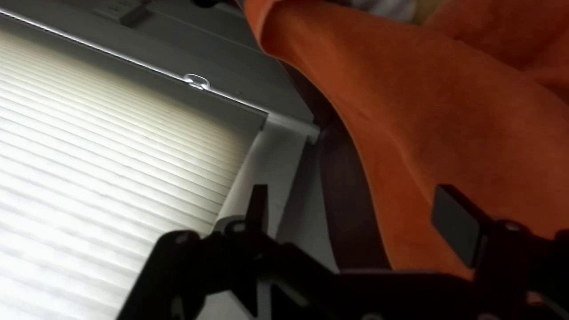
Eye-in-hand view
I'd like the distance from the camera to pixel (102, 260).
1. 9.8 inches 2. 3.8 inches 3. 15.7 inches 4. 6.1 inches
3.

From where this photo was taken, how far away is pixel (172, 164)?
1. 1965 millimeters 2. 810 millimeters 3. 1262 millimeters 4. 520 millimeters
4.

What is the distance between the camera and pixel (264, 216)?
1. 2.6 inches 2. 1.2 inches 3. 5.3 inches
3.

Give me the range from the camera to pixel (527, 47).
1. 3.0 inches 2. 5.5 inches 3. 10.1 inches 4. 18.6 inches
3.

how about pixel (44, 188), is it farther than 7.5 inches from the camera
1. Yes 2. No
1.

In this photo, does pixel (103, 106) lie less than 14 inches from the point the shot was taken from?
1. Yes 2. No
2.

